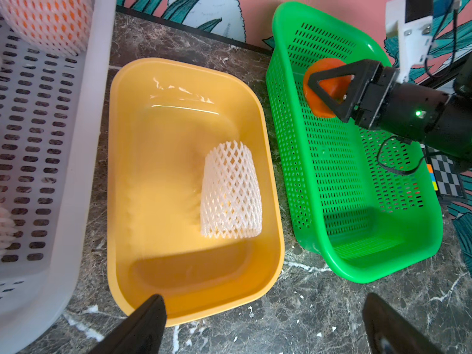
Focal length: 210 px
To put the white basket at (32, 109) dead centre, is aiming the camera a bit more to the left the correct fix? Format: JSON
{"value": "yes"}

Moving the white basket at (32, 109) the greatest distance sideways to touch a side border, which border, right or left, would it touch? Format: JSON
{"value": "right"}

